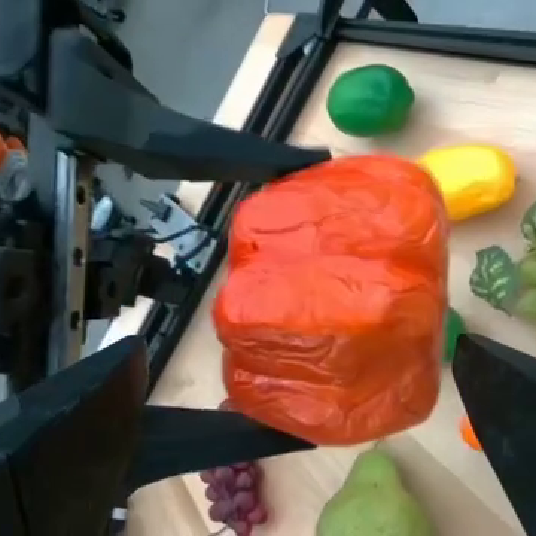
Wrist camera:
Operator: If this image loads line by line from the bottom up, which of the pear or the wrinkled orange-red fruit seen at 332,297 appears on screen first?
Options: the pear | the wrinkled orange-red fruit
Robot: the pear
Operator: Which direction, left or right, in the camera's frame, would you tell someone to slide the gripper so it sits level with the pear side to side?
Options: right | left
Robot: right
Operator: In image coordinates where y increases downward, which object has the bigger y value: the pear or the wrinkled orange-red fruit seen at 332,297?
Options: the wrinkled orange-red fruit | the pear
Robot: the pear
